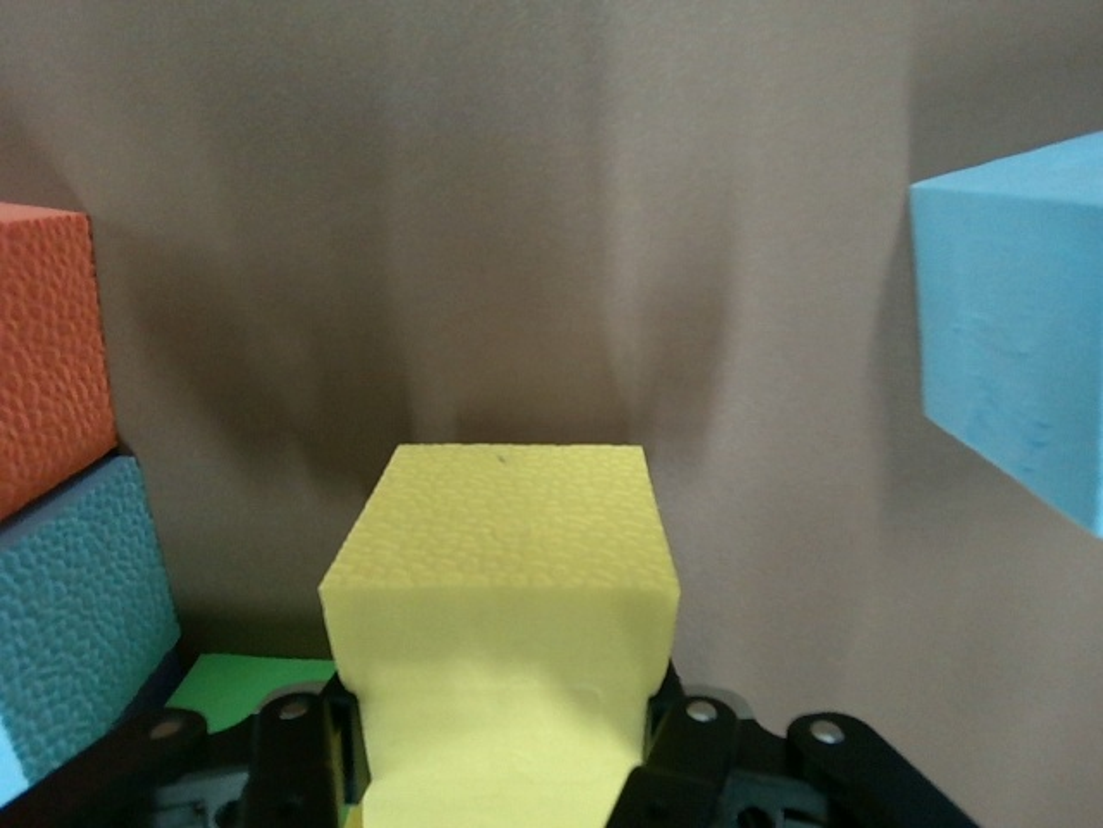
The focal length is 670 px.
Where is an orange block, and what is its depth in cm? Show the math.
Position in the image: (47, 356)
Edge pixels: (58, 211), (58, 485)
Apparent span = 485 - 211 = 274 px
Real span ≈ 6.3 cm
Distance = focal length × real span / apparent span = 670 × 6.3 / 274 = 15.4 cm
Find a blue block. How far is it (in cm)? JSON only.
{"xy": [76, 606], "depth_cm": 15.8}
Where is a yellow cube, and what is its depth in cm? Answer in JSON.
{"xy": [500, 595], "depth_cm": 11.1}
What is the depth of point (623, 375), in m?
0.169
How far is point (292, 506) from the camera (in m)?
0.183
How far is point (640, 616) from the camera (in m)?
0.113
